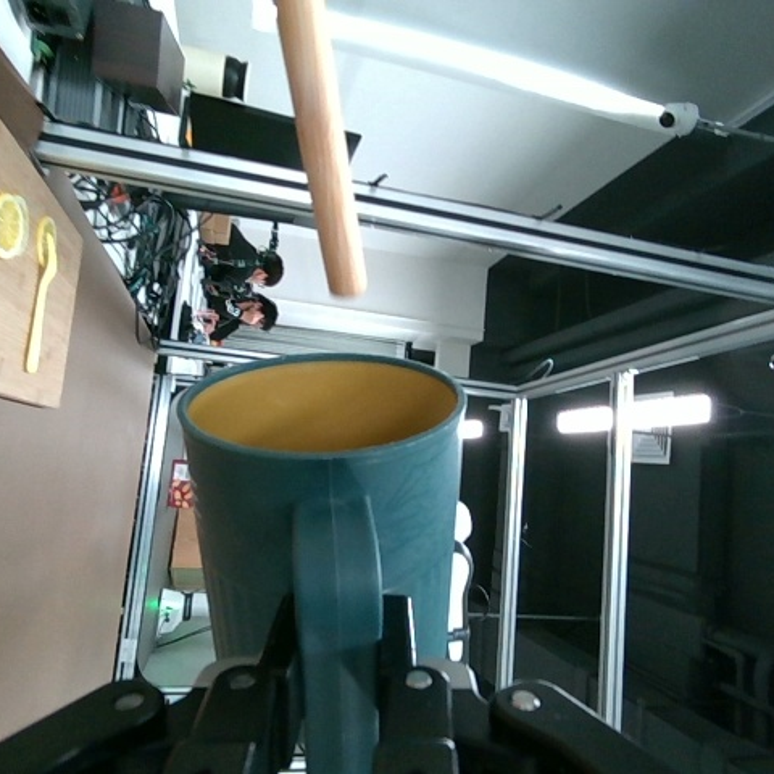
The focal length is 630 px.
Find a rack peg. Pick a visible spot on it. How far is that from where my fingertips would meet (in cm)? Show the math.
Where the fingertips would meet: at (344, 630), depth ≈ 16.4 cm
Rack peg: at (318, 142), depth ≈ 14.9 cm
Forward = object depth − fingertip depth = 14.9 − 16.4 = -1.5 cm
Right of the fingertips ≈ -0.5 cm
Down from the fingertips ≈ -12.2 cm
Distance = √(forward² + right² + down²) = √((-1.5)² + (-0.5)² + (-12.2)²) = 12.3 cm
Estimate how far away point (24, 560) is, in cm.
82.1
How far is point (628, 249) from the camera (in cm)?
82.8
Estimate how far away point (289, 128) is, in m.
1.11
